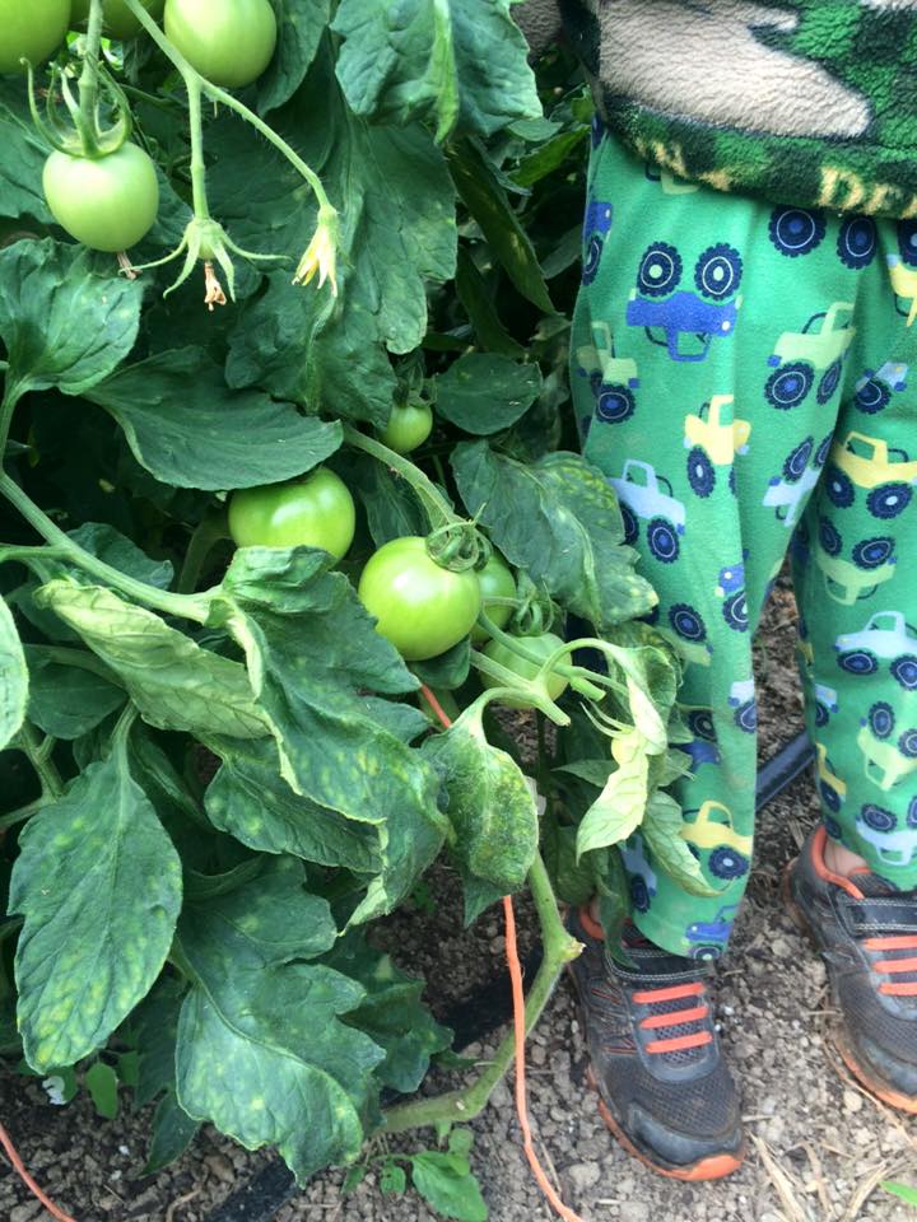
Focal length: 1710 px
Comparing the green leaf at (334, 705) and the tomato stem at (507, 1046), the smaller distance from the camera belongs to the green leaf.
The tomato stem at (507, 1046) and the green leaf at (334, 705) sit about 335 mm from each other.
Ranking point (55, 999) and point (851, 583) by depth, the farther comes out as point (851, 583).
Comparing point (859, 657) and point (874, 255), the smaller distance from the camera belongs to point (874, 255).
From the lens, the green tomato at (296, 514) is about 820 mm away.
Measured in 3D, the distance from point (859, 657) to the green tomato at (296, 514) is 428 mm.
